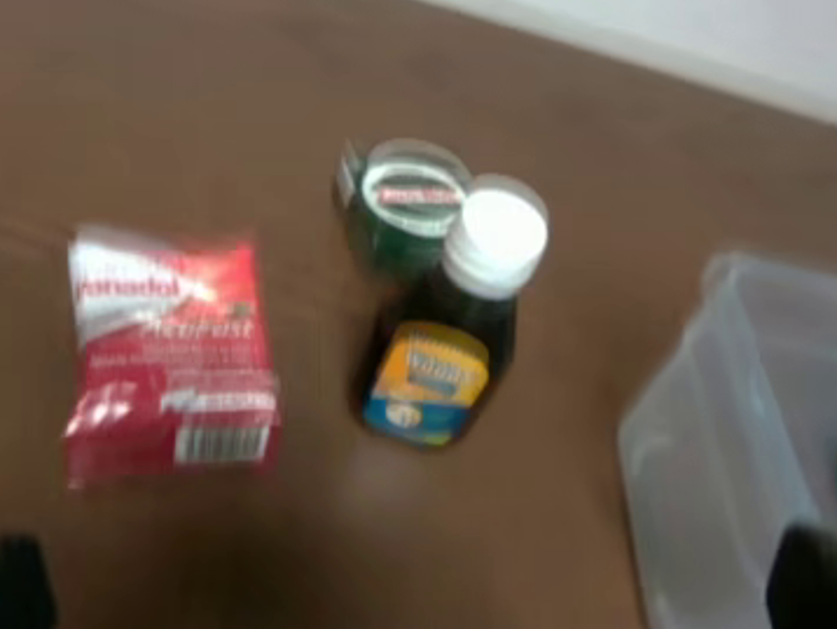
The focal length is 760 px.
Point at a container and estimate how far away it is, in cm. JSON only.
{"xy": [824, 358], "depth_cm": 30.2}
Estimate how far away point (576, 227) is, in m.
0.441
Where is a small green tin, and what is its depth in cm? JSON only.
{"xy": [403, 178], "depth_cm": 37.8}
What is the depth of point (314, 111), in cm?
44.9
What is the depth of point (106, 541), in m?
0.247
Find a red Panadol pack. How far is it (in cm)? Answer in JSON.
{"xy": [176, 410], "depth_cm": 24.7}
